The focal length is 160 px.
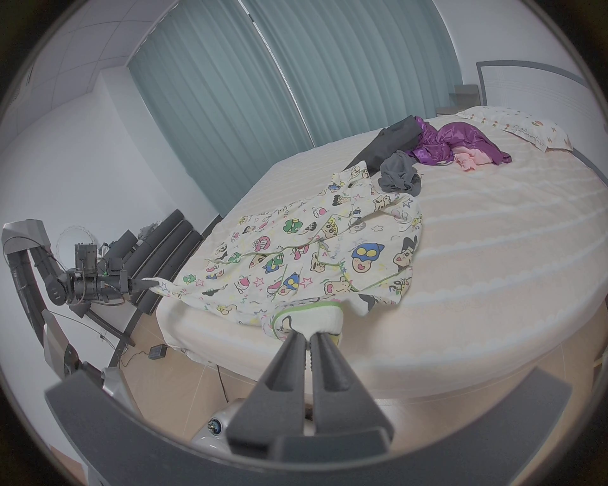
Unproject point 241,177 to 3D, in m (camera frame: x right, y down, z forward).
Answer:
(-0.771, -0.825, 1.874)

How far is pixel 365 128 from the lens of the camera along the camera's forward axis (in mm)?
1251

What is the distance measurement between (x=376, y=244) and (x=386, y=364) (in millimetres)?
159

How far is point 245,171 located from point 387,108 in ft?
5.39

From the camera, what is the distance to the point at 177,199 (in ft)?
5.68

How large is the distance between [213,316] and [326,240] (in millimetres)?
289

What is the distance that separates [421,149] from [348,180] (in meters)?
0.28

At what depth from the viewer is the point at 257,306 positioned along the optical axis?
0.27 m

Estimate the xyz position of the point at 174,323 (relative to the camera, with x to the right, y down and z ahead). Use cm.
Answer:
(-35.7, 22.1, 34.8)

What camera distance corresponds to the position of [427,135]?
1.342ft

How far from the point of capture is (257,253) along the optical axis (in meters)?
0.39

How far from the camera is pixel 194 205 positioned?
6.467 ft

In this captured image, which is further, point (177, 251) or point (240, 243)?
point (177, 251)

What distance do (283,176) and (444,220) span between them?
2.810 feet

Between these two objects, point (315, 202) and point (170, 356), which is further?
point (170, 356)

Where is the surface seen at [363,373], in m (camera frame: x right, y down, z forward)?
(0.072, 0.156, 0.157)

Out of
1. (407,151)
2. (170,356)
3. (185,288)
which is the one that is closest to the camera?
(185,288)

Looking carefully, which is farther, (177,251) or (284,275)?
(177,251)

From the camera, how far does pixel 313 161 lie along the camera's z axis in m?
0.92

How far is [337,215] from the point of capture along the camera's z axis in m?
0.36

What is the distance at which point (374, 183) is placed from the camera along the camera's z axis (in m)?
0.44

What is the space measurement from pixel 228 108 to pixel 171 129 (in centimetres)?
90.6

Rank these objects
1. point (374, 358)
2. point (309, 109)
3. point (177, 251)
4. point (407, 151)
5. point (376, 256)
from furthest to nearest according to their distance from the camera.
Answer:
1. point (177, 251)
2. point (309, 109)
3. point (407, 151)
4. point (376, 256)
5. point (374, 358)
